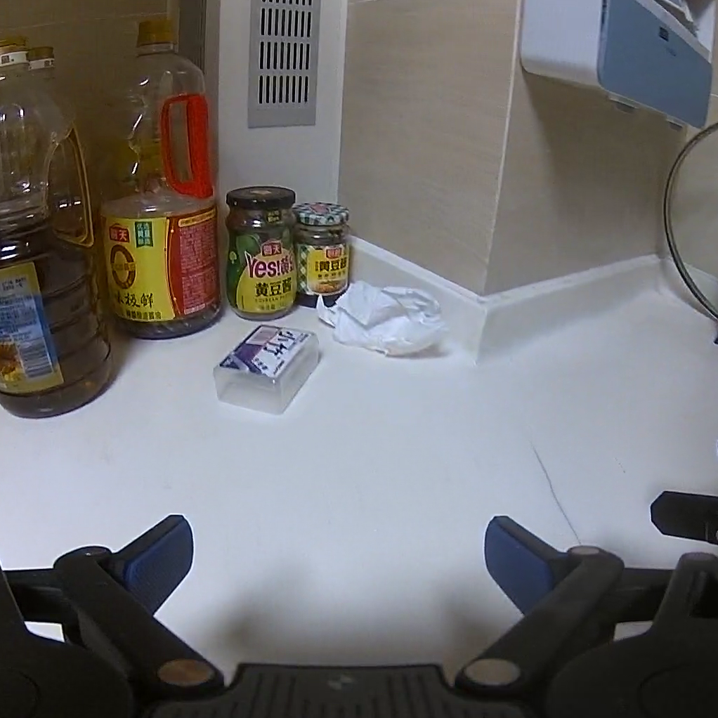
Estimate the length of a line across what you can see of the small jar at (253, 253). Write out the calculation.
True span ≈ 6.3 cm
Edges: (227, 253), (294, 253)
Span in the image = 294 − 227 = 67 px
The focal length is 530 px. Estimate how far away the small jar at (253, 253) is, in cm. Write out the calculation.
Distance = focal length × true span / span in the image = 530 × 6.3 / 67 = 49.8 cm
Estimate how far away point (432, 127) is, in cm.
42.6
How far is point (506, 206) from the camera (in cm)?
40.9
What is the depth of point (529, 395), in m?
0.428
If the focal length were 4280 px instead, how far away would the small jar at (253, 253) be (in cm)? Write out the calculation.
Distance = focal length × true span / span in the image = 4280 × 6.3 / 67 = 402.4 cm
